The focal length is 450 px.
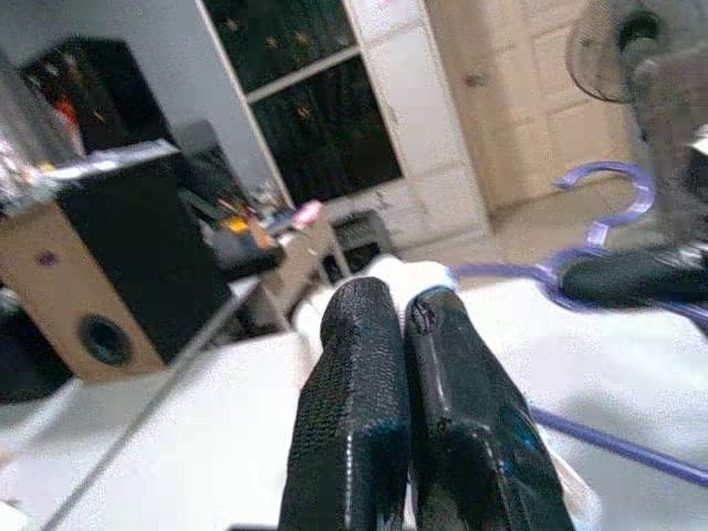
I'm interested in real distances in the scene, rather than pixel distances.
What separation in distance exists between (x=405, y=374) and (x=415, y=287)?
2.3 centimetres

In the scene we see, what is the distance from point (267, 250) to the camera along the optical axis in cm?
113.6

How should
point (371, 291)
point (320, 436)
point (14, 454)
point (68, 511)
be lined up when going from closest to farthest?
point (320, 436) → point (371, 291) → point (68, 511) → point (14, 454)

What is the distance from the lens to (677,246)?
237 mm

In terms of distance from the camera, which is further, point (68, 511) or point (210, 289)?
point (210, 289)

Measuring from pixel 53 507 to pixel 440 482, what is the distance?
2.407 feet

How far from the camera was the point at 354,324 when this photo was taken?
0.237 ft

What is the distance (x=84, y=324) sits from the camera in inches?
33.05

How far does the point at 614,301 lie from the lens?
24.4 centimetres

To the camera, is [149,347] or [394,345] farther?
[149,347]

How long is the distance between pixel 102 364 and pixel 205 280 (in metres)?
0.26

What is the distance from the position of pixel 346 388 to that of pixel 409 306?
26 millimetres

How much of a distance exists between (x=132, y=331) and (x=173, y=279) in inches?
5.00

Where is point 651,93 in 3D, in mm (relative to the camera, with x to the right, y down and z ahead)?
(593, -349, 903)

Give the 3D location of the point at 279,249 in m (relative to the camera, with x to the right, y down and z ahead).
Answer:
(-0.202, -0.040, 1.139)

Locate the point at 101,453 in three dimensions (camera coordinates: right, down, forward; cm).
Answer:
(-39.1, 28.5, 67.4)

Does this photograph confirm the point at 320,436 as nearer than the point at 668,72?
Yes

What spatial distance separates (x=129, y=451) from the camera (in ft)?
2.13

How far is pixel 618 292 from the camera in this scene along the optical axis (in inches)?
9.49

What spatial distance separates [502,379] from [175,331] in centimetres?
89.6

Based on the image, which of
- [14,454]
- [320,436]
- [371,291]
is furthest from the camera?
[14,454]

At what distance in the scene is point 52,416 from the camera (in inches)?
33.48

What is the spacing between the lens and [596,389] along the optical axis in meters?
0.43
